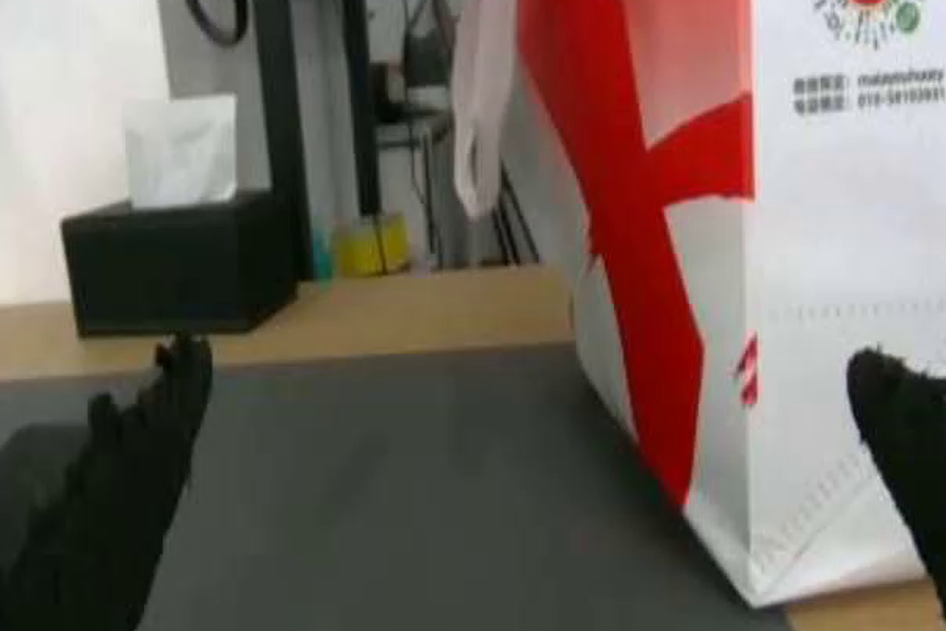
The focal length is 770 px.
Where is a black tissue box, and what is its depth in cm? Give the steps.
Location: (199, 270)
Edges: (70, 276), (294, 256)
Size in pixels = sqrt((294 - 70)^2 + (276 - 256)^2) = 225 px
Actual size: about 22.7 cm
Depth = focal length * actual size / size in pixels = 770 * 22.7 / 225 = 77.7 cm
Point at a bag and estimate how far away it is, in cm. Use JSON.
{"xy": [863, 82], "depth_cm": 29.5}
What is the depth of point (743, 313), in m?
0.311
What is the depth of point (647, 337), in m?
0.352
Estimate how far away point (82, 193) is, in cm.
93.9
